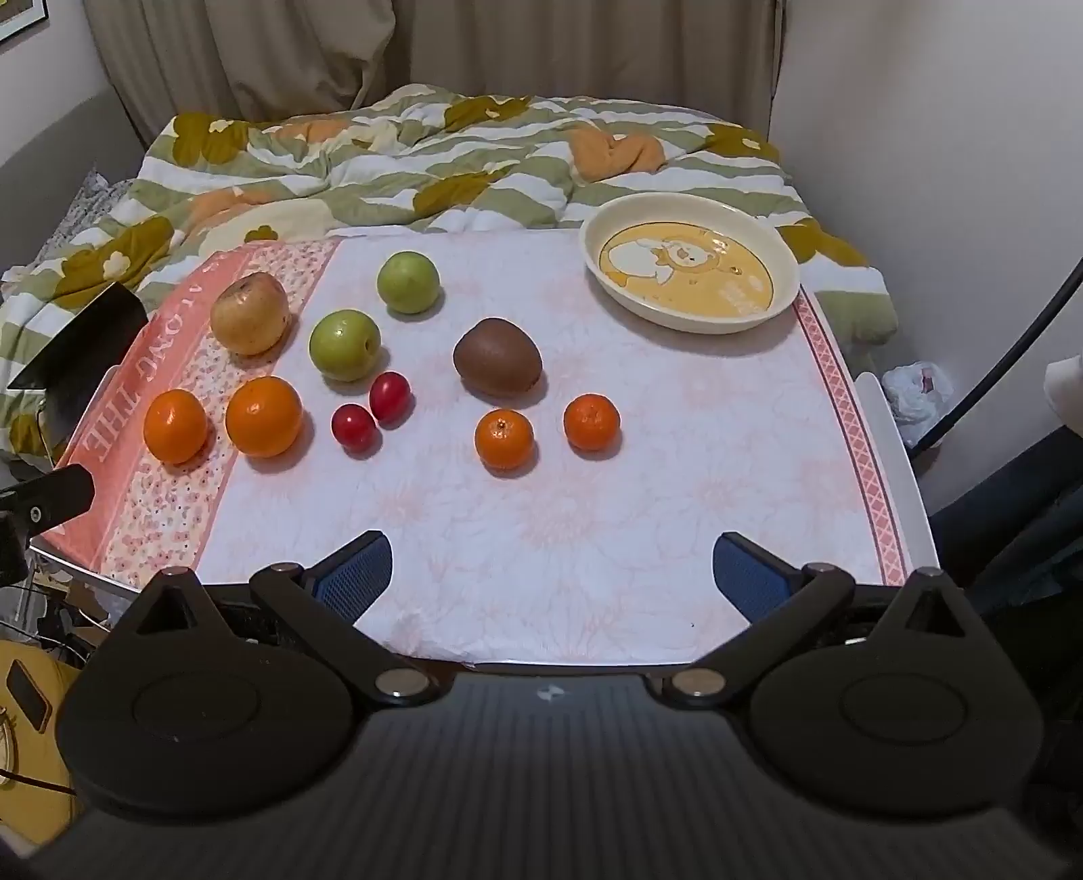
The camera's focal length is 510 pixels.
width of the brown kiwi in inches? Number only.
2.1

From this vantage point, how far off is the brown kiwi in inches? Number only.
13.1

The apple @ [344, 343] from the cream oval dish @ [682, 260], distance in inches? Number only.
12.0

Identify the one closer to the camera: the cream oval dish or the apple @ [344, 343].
apple

